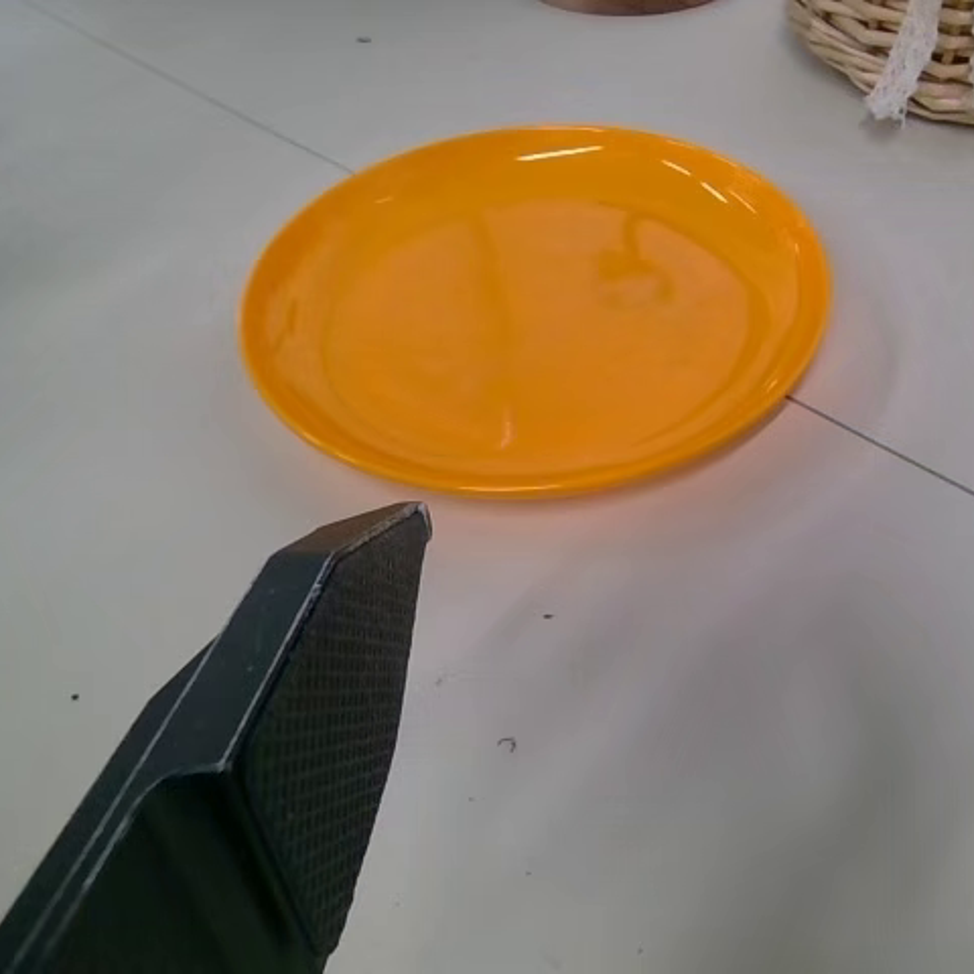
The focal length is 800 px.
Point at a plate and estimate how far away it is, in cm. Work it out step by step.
Location: (538, 293)
Opposite edges: (240, 312), (828, 312)
Size in pixels = 828 - 240 = 588 px
Real size: about 19.8 cm
Distance = focal length * real size / size in pixels = 800 * 19.8 / 588 = 26.9 cm
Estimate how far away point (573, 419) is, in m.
0.249
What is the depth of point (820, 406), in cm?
25.1
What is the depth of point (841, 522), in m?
0.222
